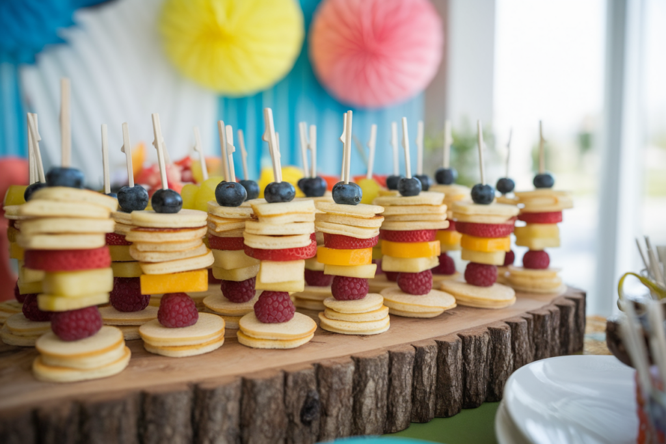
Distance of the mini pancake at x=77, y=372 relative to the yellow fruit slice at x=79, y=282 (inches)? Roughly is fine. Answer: Approximately 2 in
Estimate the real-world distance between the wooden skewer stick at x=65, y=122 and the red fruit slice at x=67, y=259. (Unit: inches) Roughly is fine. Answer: Approximately 3 in
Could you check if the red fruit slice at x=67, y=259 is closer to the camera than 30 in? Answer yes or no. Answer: Yes
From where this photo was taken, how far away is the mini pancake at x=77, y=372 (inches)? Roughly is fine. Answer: Approximately 12 in
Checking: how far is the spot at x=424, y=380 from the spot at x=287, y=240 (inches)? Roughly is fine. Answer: Approximately 5 in
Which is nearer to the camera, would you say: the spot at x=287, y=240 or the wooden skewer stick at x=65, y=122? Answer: The wooden skewer stick at x=65, y=122
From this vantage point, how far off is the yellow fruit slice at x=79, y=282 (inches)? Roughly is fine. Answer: Approximately 12 in
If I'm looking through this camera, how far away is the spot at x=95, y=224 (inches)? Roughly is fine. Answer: Approximately 12 in
